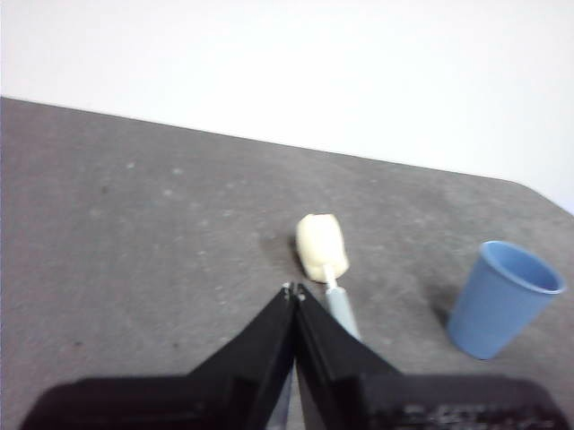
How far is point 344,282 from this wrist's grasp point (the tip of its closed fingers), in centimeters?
36.6

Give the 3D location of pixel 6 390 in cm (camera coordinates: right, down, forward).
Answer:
(-18.9, 11.5, 26.7)

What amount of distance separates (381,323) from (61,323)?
304mm

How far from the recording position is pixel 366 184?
31.40 inches

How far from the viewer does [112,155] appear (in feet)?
1.951

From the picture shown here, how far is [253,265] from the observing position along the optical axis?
464mm

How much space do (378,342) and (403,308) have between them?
3.06 inches

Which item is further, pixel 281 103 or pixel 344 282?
pixel 281 103

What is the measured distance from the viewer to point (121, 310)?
0.352 m

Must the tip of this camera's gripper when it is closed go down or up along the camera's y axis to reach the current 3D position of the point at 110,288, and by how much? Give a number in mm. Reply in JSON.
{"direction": "down", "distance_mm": 39}

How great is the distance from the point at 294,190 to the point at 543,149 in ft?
2.546

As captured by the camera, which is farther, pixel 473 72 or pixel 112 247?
pixel 473 72

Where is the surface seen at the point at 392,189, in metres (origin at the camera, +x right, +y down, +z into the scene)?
(0.197, -0.052, 0.815)

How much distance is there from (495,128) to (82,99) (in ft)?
2.944

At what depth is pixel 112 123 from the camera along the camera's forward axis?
2.283 ft

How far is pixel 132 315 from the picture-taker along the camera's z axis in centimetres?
35.1

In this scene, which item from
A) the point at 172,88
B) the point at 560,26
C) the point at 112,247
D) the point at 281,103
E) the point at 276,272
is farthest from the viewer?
the point at 560,26

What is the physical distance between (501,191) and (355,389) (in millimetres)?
1105

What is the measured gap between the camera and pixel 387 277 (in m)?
0.527

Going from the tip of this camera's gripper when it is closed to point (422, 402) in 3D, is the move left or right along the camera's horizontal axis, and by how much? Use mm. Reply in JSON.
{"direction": "right", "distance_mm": 17}

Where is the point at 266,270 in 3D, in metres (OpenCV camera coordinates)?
(-0.031, 0.063, 0.465)

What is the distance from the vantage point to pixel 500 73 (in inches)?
35.68

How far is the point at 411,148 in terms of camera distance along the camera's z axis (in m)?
0.956

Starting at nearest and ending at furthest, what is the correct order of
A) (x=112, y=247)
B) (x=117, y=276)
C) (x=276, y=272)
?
(x=117, y=276) < (x=112, y=247) < (x=276, y=272)

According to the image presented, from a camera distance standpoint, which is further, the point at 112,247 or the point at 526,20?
the point at 526,20

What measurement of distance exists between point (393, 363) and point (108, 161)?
0.456 metres

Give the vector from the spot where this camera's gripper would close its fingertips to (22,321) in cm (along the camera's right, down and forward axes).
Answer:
(-20.8, 5.5, 18.2)
